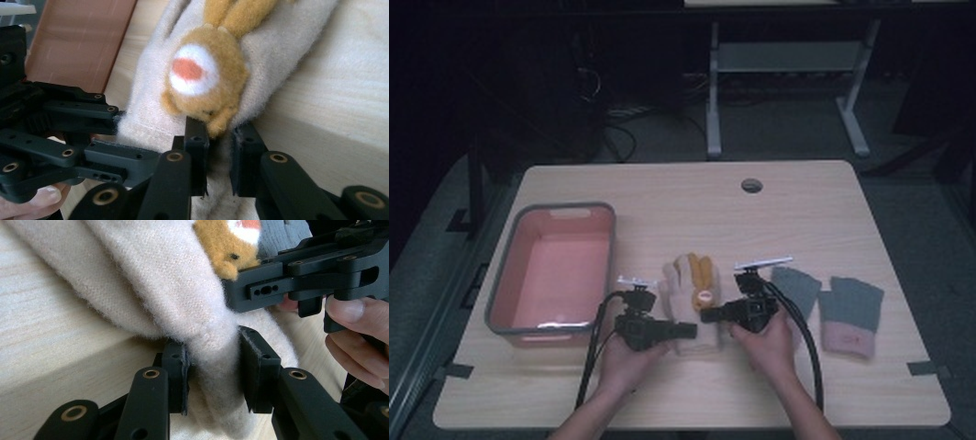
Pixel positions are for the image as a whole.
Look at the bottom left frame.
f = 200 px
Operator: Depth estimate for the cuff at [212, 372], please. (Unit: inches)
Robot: 3.3 inches.
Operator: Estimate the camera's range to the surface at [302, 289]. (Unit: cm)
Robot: 10.8 centimetres.
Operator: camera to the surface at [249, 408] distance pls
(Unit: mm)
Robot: 82 millimetres.
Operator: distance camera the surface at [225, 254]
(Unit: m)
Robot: 0.109 metres.
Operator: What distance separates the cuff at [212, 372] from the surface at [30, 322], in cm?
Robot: 7.4 centimetres.
